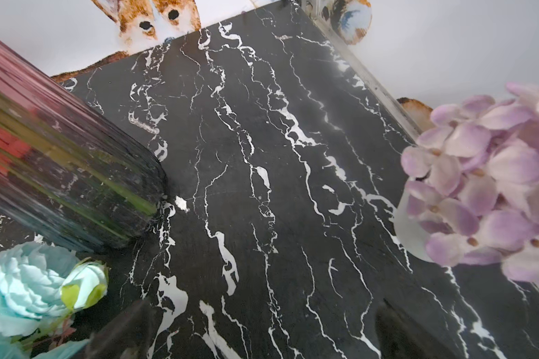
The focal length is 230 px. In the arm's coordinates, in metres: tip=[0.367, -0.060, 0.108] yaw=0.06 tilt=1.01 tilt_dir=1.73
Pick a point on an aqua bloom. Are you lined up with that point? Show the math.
Aqua bloom: at (20, 278)
Where the gripper would land if lowered straight down: (283, 318)
Error right in the image ≈ -0.172 m
Error up in the image ≈ 0.018 m
Image right, in the arm's axes = (cos(yaw), sin(yaw)) = (cos(0.06), sin(0.06)) = (0.998, 0.060)
Image up, in the arm's axes = (-sin(yaw), cos(yaw)) = (-0.060, 0.998)
Move = error right × image right + error up × image up = -0.172 × (0.998, 0.060) + 0.018 × (-0.060, 0.998) = (-0.173, 0.008) m
Goal = tip + move = (0.367, -0.060) + (-0.173, 0.008) = (0.194, -0.052) m
Distance to move = √((-0.173)² + 0.008²) = 0.173 m
Lined up (within 0.02 m)? 0.173 ≥ 0.02, so no
